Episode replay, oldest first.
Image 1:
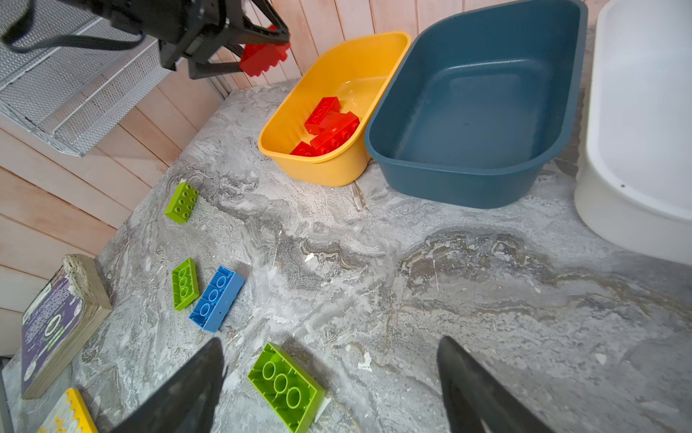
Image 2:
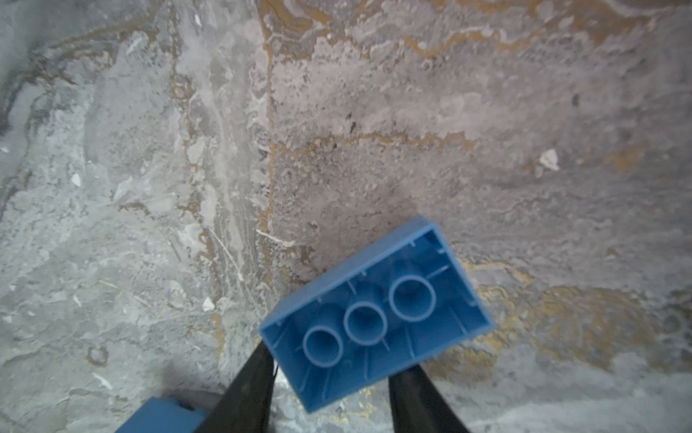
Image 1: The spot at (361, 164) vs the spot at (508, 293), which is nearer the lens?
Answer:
the spot at (508, 293)
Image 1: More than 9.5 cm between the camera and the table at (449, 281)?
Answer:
yep
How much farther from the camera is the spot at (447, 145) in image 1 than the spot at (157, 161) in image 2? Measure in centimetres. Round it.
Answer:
18 cm
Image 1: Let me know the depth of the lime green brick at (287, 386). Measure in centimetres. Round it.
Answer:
about 20 cm
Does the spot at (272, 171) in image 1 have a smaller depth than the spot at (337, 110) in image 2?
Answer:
nope
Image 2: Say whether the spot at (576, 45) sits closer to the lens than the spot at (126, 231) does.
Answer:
yep
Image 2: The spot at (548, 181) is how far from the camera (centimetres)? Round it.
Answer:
about 8 cm
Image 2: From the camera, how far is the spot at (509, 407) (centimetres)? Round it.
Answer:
about 9 cm
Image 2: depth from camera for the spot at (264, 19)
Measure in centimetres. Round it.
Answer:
about 9 cm
